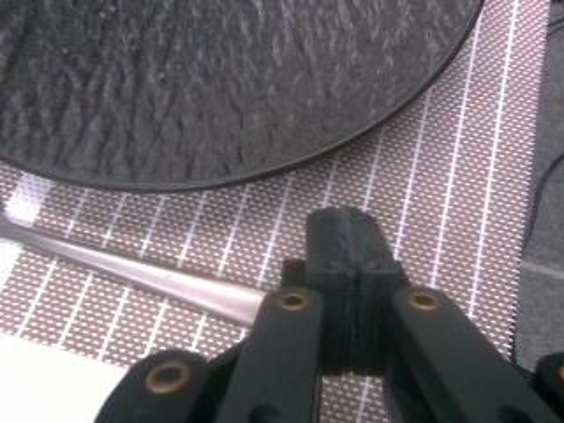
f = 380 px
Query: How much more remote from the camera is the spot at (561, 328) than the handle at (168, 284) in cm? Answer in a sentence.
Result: The spot at (561, 328) sits 58.4 centimetres further back.
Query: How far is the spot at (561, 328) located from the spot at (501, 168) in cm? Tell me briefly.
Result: Straight line: 78.0 centimetres.
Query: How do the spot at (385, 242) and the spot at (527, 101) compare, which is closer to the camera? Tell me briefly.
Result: The spot at (385, 242), I think.
